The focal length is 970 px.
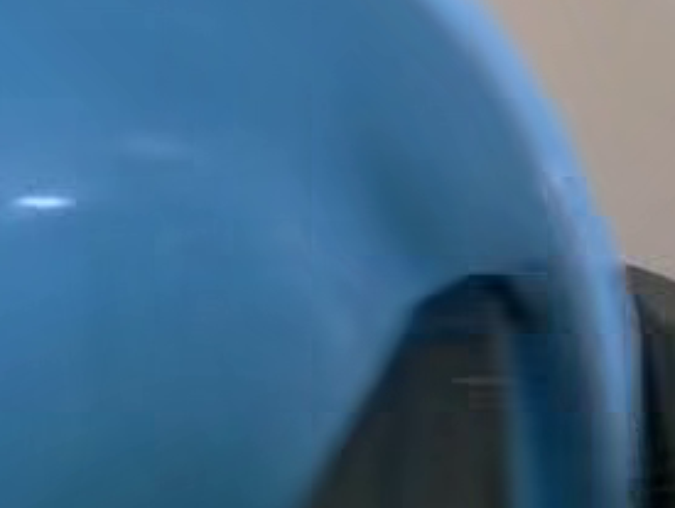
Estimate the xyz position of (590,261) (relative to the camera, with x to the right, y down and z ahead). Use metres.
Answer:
(0.021, 0.001, 0.080)

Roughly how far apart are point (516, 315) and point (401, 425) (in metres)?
0.017

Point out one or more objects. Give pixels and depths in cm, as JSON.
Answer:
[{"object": "blue bowl", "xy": [52, 312], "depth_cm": 13.4}]

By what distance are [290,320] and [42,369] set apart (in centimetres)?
3.5

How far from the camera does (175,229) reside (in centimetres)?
12.7

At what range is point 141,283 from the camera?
130mm

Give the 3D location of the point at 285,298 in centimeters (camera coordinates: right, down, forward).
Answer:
(-0.6, 0.5, 12.1)

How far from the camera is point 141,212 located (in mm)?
129

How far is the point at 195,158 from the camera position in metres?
0.125

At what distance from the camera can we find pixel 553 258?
8.1 cm

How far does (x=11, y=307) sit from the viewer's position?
135mm

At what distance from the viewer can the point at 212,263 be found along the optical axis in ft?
0.411

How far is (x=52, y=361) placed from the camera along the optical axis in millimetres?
133
